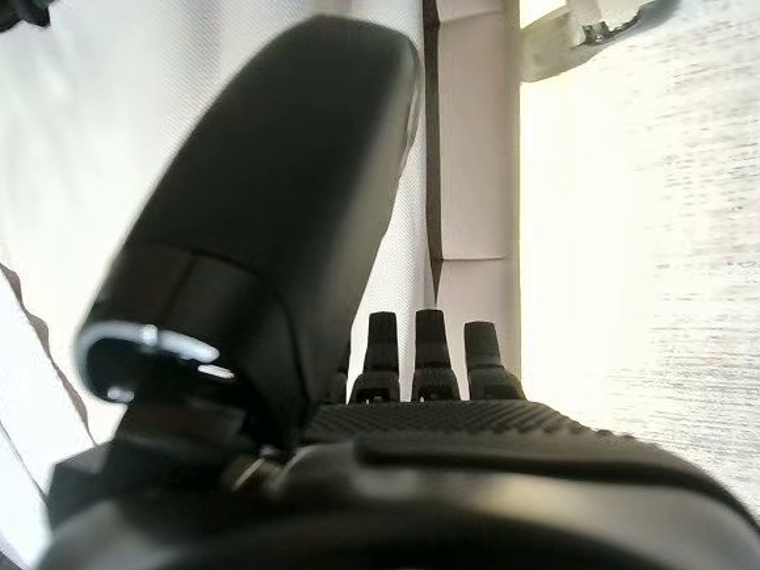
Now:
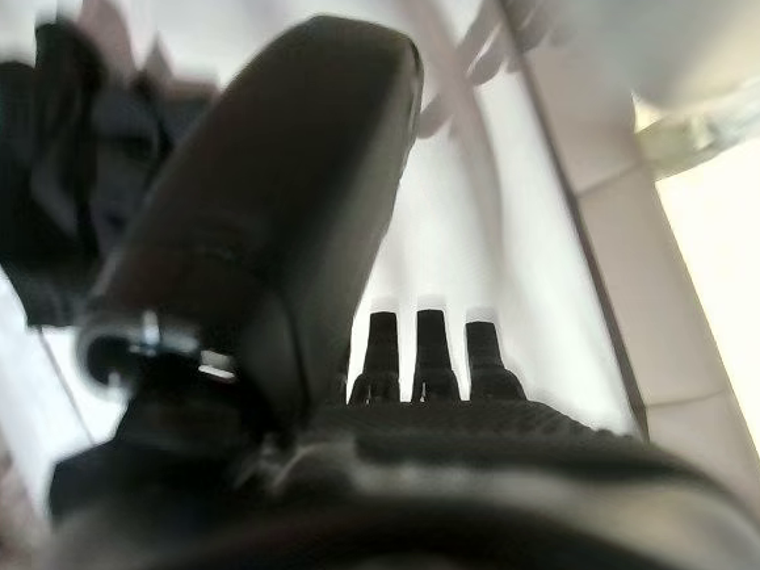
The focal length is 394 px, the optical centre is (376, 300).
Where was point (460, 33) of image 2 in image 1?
out of view
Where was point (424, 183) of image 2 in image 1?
out of view
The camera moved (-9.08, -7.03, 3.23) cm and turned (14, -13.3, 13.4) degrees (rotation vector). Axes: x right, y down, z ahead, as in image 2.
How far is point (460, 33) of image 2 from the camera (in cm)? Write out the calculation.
Same point in image 1: out of view, so can't triangulate
Depth by eye: about 32.2 cm
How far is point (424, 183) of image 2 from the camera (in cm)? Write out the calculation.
Same point in image 1: out of view, so can't triangulate
Depth by eye: about 32.6 cm
